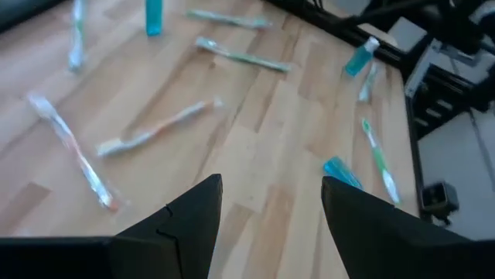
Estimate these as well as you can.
Question: Where do I need to move, side to side and up and down, to be pointing at the green-and-white toothbrush at x=394, y=196, in inches? No need to be exact. Number only. Positive means right and up.
Answer: (9, -6)

Question: pointing at the small blue bottle at x=151, y=29: required horizontal and vertical move
Answer in inches. No need to be exact. Number only. Use signs: + is right and up.
Answer: (-7, 4)

Question: Project the fingertip-to-small blue bottle at x=151, y=29 vector onto the approach axis: how long is it, in inches? No need to be exact. Number only.
Answer: 15

Question: distance camera the green-and-white toothbrush at x=394, y=196
Answer in inches. No need to be exact. Number only.
Answer: 16

